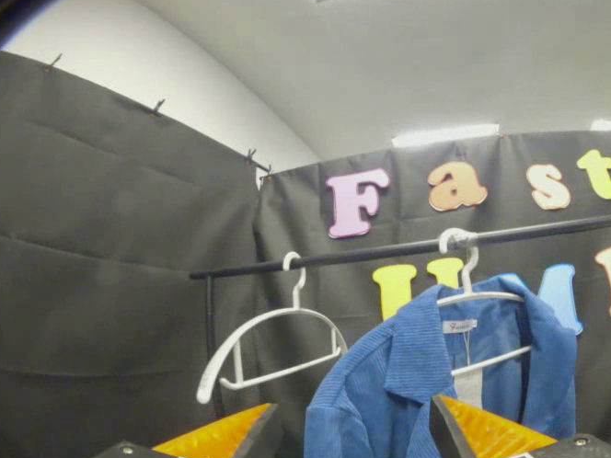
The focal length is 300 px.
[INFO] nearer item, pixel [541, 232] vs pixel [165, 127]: pixel [541, 232]
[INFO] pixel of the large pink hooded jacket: no large pink hooded jacket in this image
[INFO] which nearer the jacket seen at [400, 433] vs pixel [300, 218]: jacket seen at [400, 433]
